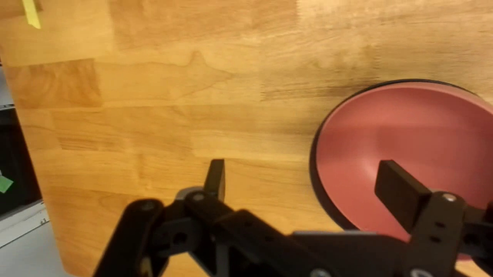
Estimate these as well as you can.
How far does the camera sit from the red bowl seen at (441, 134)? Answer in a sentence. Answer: The red bowl seen at (441, 134) has a depth from the camera of 29.4 centimeters.
